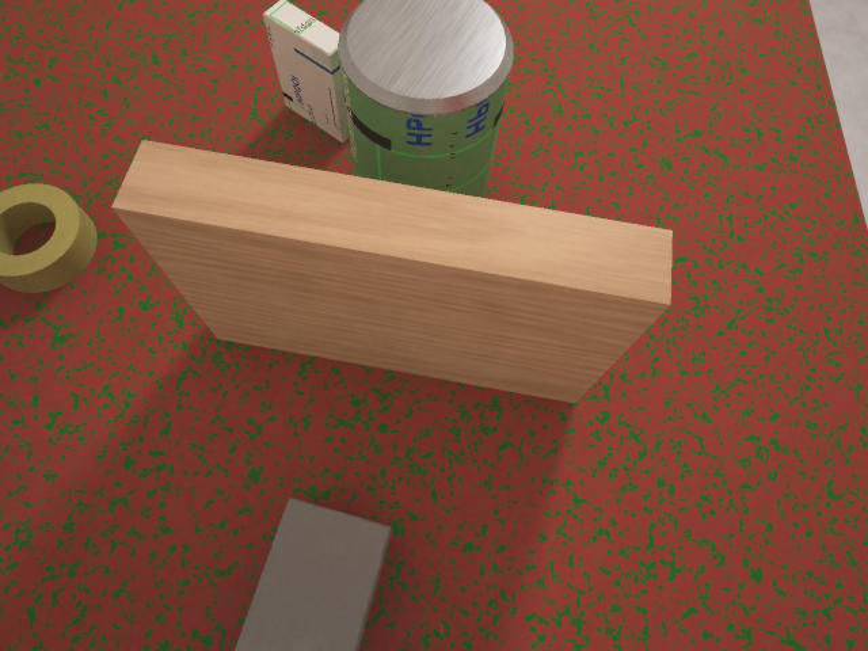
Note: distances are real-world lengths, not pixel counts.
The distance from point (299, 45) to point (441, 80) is 11.2 centimeters.
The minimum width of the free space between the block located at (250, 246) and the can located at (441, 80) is 4.4 centimeters.
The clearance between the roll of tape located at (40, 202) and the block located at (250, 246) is 8.0 centimeters.
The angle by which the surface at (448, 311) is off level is 90°.
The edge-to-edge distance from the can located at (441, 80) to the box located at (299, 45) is 2.1 centimeters.
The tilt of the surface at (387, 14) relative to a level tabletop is 0°.
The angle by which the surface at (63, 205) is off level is 0°.
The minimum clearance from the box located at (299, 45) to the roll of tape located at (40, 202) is 13.1 centimeters.
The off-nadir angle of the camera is 23°.
